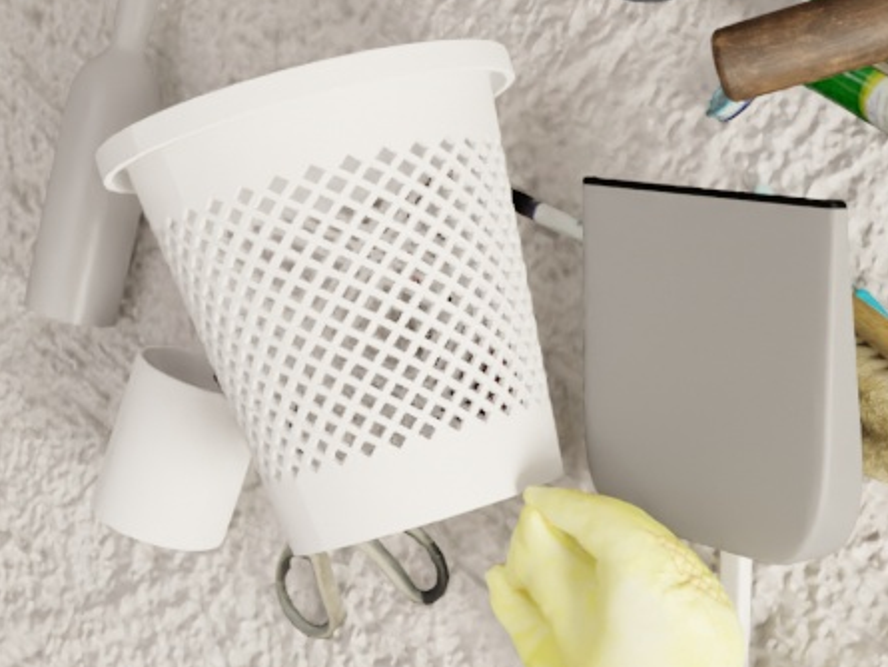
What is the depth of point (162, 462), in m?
0.980
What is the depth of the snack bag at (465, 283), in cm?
95.1
